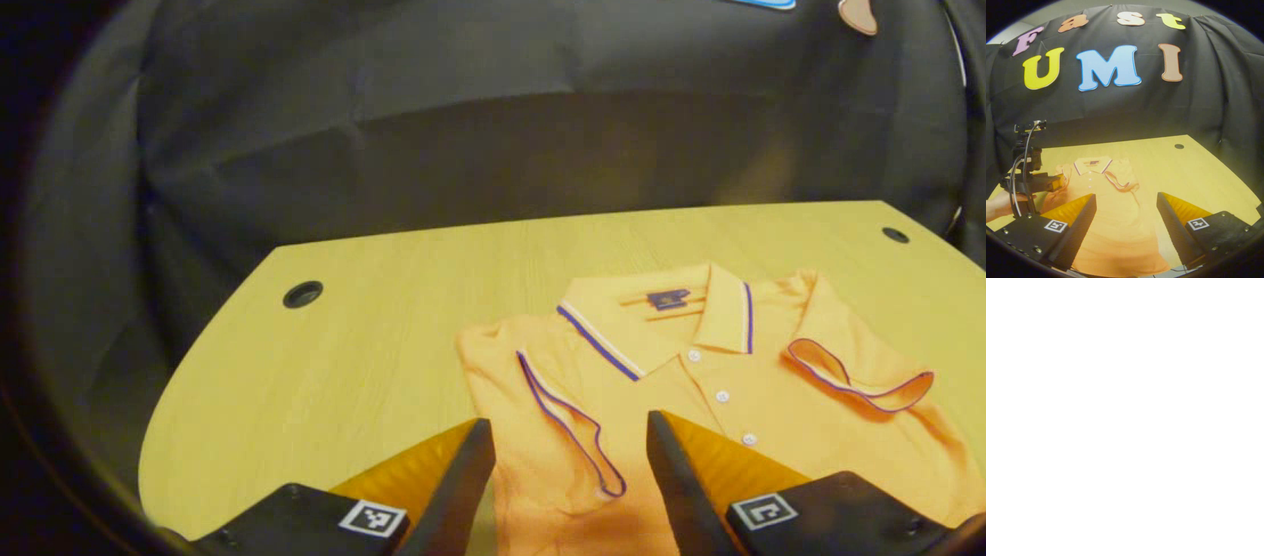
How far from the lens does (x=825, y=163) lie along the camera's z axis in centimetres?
41.6

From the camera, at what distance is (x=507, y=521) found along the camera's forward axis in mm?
174

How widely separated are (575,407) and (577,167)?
38.8 centimetres

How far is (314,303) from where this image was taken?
0.421 m

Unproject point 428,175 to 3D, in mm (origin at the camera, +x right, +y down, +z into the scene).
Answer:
(-99, -169, 515)

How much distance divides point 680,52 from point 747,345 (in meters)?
0.430

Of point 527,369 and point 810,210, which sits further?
point 810,210

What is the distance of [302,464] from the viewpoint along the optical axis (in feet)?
0.754

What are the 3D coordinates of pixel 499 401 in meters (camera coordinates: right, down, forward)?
(0.002, 0.104, 0.255)

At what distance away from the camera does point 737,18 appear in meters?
0.295

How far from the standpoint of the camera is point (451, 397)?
278 millimetres

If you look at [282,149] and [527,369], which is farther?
[282,149]

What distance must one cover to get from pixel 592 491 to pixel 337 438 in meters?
0.198

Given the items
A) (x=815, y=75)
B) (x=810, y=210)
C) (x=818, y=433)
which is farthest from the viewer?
(x=810, y=210)

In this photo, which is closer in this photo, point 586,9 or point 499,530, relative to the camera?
point 499,530

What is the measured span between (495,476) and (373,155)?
0.491 m

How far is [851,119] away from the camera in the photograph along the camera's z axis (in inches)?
13.64

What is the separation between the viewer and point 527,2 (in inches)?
13.84

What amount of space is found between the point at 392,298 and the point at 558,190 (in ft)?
0.960

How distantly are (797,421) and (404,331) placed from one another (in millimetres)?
359

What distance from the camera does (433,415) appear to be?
0.266 metres

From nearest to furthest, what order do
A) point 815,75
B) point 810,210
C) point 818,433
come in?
point 818,433
point 815,75
point 810,210

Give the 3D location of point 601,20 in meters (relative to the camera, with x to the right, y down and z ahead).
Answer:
(0.121, -0.382, 0.347)
